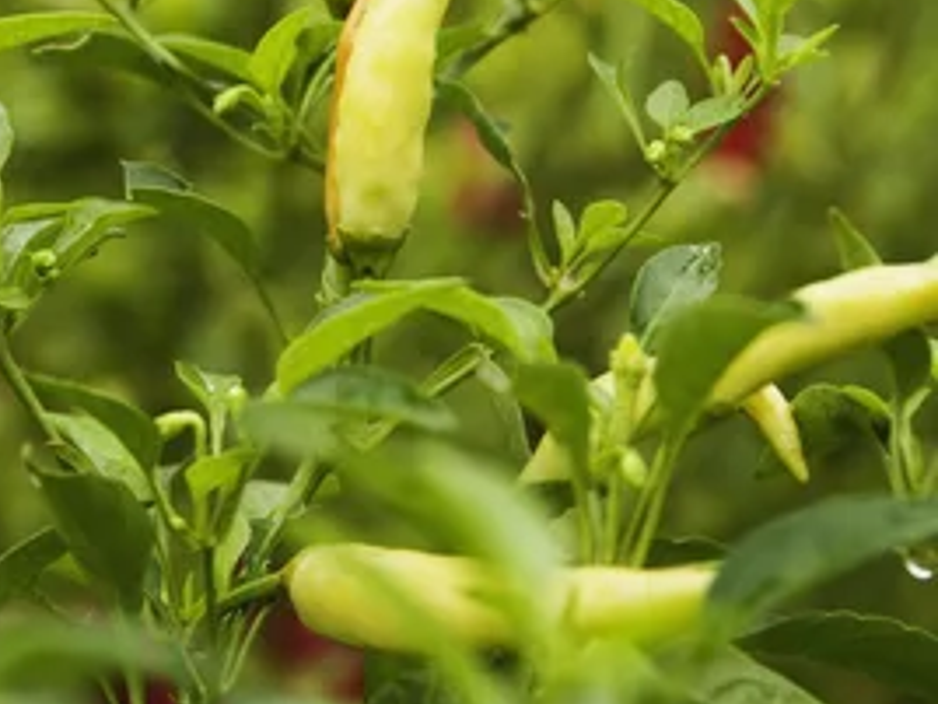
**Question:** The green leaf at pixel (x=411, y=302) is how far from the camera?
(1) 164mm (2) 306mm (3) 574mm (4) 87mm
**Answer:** 3

